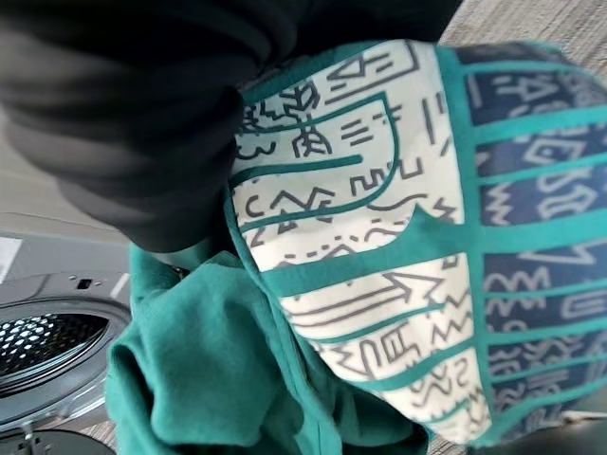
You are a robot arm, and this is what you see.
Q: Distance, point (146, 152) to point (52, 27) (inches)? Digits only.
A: 0.9
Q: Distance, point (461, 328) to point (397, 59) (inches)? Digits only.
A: 2.6
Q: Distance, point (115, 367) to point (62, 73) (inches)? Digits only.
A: 2.9
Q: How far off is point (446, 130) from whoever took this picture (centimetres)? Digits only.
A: 6.7
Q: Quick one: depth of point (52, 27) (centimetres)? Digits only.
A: 4.3
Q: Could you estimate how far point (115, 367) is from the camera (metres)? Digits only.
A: 0.084
